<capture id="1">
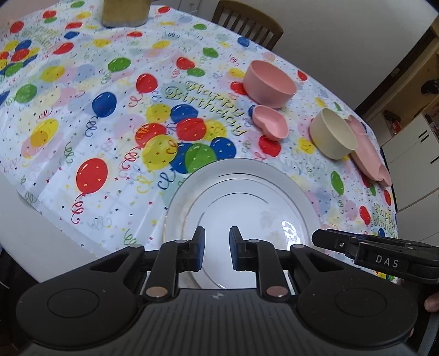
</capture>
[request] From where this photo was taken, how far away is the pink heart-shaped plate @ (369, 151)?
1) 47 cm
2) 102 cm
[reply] 1
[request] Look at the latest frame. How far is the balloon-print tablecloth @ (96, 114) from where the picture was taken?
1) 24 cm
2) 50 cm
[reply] 1
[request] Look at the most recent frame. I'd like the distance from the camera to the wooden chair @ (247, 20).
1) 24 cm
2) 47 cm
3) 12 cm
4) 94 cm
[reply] 4
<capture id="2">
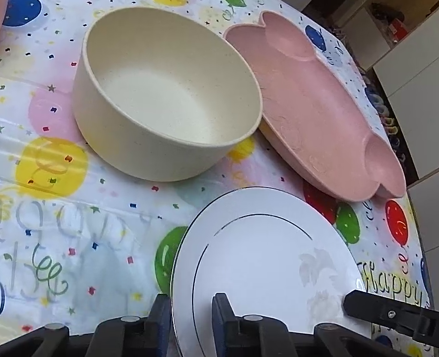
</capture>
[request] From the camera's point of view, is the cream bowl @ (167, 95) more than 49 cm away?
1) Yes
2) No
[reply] 2
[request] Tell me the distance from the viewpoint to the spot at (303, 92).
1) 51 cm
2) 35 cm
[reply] 2
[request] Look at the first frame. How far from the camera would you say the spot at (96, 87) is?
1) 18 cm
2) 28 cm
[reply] 2
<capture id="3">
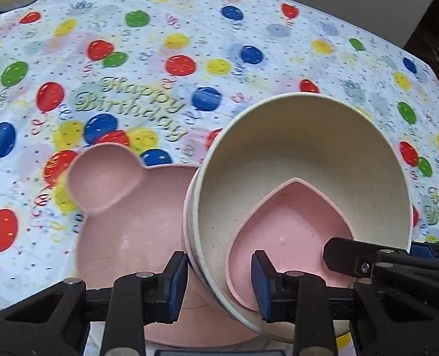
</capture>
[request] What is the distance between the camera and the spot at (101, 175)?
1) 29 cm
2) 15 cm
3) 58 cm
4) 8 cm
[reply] 1
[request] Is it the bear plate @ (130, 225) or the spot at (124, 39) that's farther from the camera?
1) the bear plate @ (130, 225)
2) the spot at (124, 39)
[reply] 2
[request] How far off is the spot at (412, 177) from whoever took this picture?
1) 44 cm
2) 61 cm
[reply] 1
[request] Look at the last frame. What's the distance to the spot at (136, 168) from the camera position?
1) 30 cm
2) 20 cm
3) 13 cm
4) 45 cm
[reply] 1
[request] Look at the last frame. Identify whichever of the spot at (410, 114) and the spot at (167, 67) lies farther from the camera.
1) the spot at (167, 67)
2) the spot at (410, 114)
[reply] 2
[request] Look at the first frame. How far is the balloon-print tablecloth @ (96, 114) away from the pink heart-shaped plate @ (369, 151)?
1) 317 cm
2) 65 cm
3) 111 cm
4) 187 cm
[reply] 2
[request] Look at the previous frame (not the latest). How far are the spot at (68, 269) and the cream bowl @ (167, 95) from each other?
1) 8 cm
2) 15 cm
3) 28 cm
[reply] 2
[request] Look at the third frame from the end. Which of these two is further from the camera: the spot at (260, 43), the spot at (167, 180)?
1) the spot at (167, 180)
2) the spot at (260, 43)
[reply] 2
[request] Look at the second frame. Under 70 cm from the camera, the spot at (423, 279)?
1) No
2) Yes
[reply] 2
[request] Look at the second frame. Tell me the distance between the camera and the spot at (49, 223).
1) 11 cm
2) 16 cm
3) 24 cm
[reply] 2
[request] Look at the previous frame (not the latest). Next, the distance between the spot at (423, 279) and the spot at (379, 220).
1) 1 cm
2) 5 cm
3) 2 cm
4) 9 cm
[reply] 4
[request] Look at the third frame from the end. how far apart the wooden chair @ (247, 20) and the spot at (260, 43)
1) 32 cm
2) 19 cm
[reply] 2
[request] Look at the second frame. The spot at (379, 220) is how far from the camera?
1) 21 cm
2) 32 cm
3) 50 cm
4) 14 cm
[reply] 2
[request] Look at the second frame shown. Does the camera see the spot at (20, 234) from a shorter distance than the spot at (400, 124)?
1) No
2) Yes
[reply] 2
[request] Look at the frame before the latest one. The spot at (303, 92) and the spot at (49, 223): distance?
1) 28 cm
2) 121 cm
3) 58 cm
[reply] 1
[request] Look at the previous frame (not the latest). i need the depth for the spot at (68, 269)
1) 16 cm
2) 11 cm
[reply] 1
